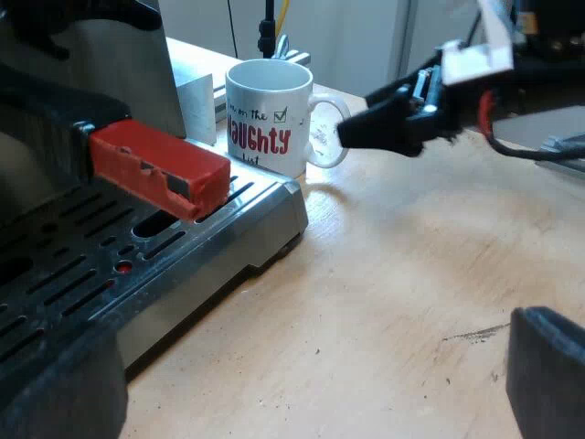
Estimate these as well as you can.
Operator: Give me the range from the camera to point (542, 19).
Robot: That's 0.356 m.
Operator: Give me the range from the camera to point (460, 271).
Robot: That's 0.447 m.
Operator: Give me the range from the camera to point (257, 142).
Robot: That's 0.506 m.
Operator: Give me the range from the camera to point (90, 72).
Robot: That's 0.383 m.
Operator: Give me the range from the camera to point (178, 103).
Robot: That's 0.478 m.
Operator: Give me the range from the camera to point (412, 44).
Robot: That's 1.207 m.
